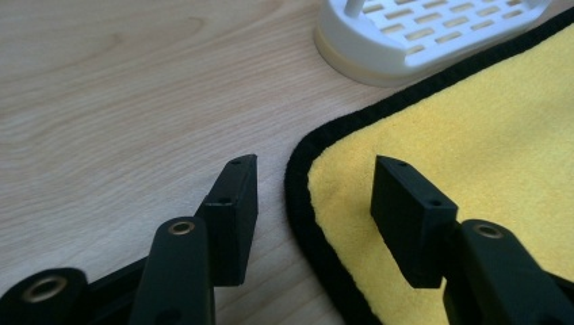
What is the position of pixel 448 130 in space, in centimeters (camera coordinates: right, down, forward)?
(8.1, -1.6, 14.7)

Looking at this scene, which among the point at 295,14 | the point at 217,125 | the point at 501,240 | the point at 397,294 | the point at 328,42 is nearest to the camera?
the point at 501,240

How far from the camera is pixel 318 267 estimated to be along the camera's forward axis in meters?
0.104

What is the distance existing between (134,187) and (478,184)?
0.146 meters

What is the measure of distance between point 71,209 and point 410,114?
0.498 feet

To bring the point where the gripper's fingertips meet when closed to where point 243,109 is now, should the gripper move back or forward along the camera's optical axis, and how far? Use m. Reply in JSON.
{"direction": "forward", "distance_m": 0.021}

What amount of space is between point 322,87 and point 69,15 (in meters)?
0.133

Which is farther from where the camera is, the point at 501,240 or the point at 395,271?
the point at 395,271

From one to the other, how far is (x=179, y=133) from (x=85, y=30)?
0.078 m

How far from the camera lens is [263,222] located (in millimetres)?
110

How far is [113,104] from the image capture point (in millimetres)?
126

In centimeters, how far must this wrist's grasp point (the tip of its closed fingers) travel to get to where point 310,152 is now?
1.8

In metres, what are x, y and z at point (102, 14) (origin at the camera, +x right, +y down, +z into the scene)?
(-0.096, -0.077, 0.151)

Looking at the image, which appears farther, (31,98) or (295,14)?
(295,14)

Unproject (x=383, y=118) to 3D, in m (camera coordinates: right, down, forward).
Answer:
(0.047, -0.022, 0.144)

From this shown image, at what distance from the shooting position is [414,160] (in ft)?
0.443

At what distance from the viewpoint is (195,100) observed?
0.133 meters

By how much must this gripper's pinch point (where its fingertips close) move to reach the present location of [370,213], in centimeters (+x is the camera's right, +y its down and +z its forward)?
(2.4, 1.3, 0.4)

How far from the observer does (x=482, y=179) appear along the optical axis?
13.5 cm

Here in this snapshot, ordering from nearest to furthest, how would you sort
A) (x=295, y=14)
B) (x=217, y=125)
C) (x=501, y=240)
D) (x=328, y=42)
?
(x=501, y=240) → (x=217, y=125) → (x=328, y=42) → (x=295, y=14)

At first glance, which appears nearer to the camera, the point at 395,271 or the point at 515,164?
the point at 395,271

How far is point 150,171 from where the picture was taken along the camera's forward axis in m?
0.114

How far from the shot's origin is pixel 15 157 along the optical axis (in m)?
0.108

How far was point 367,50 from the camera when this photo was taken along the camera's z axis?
13.8cm

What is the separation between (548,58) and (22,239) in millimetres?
291

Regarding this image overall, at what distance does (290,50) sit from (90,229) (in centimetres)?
12.4

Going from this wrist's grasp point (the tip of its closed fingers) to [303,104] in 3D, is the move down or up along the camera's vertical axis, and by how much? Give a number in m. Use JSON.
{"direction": "up", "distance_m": 0.035}
